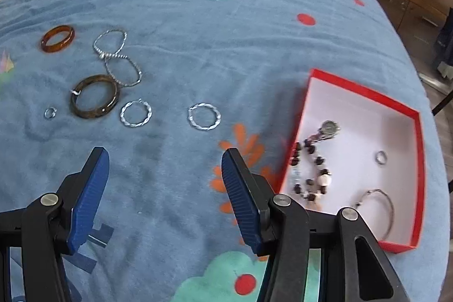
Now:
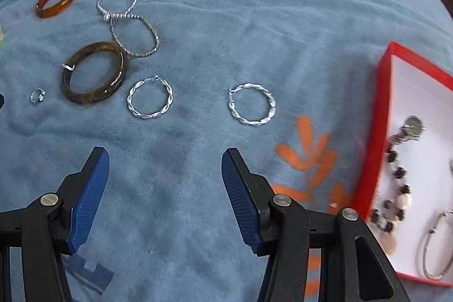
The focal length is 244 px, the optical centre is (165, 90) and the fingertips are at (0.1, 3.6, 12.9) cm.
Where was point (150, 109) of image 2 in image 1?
[136, 121]
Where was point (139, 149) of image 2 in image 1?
[129, 146]
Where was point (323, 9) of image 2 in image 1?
[265, 48]
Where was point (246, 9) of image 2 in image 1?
[204, 51]
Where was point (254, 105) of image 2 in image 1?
[206, 117]
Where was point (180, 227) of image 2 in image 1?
[158, 193]
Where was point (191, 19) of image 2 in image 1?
[164, 59]
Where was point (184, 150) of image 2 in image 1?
[158, 145]
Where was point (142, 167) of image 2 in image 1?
[132, 157]
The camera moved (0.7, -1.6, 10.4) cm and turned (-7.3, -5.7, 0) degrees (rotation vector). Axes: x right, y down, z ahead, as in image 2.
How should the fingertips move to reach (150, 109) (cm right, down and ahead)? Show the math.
Match in image 1: (136, 121)
Lens distortion: small
With the camera's turn undone = (136, 121) rotated by (7.3, 5.7, 0) degrees = (161, 90)
Parallax in y = 90 − 109 = -19 px
Pixels from centre = 90 − 90 = 0 px
Depth = (focal length × move down − pixels from centre × move ahead) / parallax = (244 × (-1.6) − 0 × 10.4) / (-19) = (-390.4 − 0) / (-19) = -390.4 / (-19) = 20.5 cm
Right of the camera = (x − centre x) × depth / focal length = (150 − 165) × 20.5 / 244 = -1.3 cm
Down from the camera = (y − centre y) × depth / focal length = (109 − 90) × 20.5 / 244 = 1.6 cm
From the fingertips = (right, down, depth) − fingertips = (-1.3, 1.6, 20.5) − (0.1, 3.6, 12.9) = (-1.4, -2.0, 7.6) cm
Between the fingers? no
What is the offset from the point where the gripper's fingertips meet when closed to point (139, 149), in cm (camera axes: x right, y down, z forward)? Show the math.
Match in image 1: (129, 146)
Lens distortion: small
With the camera's turn undone = (129, 146) rotated by (7.3, 5.7, 0) degrees = (154, 114)
Parallax in y = 114 − 149 = -35 px
Pixels from centre = 114 − 90 = 24 px
Depth = (focal length × move down − pixels from centre × move ahead) / parallax = (244 × (-1.6) − 24 × 10.4) / (-35) = (-390.4 − 249.6) / (-35) = -640 / (-35) = 18.3 cm
Right of the camera = (x − centre x) × depth / focal length = (139 − 165) × 18.3 / 244 = -1.9 cm
Down from the camera = (y − centre y) × depth / focal length = (149 − 90) × 18.3 / 244 = 4.4 cm
From the fingertips = (right, down, depth) − fingertips = (-1.9, 4.4, 18.3) − (0.1, 3.6, 12.9) = (-2.0, 0.8, 5.4) cm
Between the fingers? no
